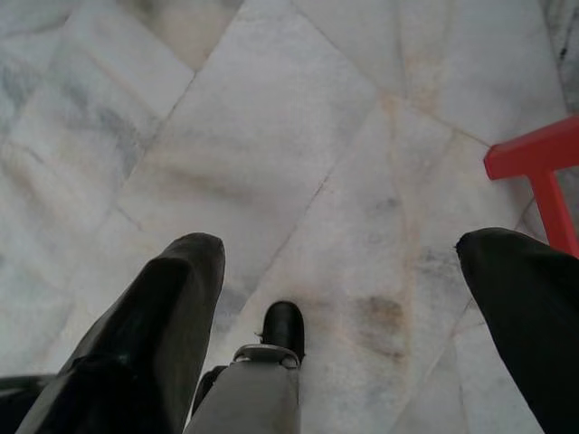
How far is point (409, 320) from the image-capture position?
24.88 inches

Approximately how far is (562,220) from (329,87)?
429 millimetres

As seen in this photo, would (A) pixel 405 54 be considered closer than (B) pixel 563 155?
No

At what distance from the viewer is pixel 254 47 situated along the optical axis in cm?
70.4

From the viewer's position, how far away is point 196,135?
2.293ft

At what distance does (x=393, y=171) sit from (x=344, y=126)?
0.123 metres

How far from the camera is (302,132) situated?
679 mm

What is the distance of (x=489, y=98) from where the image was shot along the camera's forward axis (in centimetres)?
65.4

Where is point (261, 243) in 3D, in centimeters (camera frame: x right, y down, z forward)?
(-5.1, 5.5, 66.6)

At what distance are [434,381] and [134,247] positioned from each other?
0.591 m

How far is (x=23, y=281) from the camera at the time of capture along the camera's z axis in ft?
2.356

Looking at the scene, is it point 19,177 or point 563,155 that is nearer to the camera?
point 563,155

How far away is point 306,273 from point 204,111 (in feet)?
1.193

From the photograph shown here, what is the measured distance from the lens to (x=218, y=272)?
96 millimetres

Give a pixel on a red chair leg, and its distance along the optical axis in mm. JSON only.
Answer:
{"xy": [543, 177], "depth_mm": 505}

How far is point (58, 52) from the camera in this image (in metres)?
0.753

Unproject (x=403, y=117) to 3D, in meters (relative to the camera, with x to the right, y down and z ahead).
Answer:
(0.206, -0.176, 0.665)
